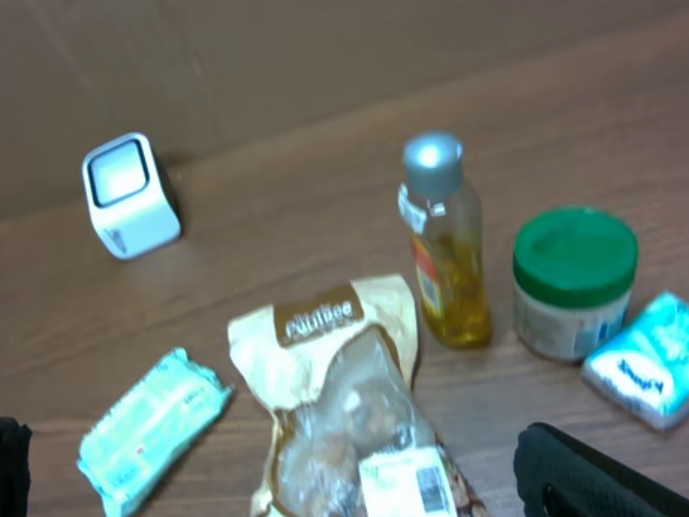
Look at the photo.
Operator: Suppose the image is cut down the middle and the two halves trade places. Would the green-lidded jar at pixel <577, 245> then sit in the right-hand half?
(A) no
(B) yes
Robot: A
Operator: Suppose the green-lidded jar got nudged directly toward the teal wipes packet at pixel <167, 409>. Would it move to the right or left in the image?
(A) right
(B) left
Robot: B
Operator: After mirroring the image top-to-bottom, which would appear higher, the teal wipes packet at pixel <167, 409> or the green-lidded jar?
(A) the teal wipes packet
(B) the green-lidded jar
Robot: A
